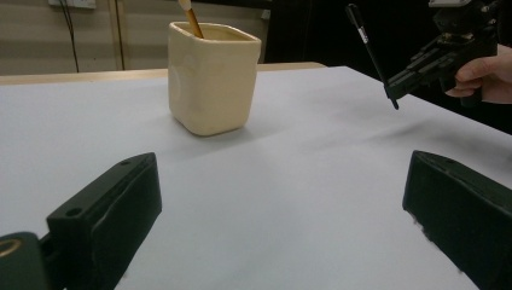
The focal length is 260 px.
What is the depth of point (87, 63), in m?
1.27
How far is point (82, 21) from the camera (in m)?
1.17
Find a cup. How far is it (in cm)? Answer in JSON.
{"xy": [211, 75], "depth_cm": 26.1}
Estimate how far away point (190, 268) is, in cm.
17.4
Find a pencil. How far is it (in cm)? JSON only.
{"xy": [192, 19], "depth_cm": 24.0}
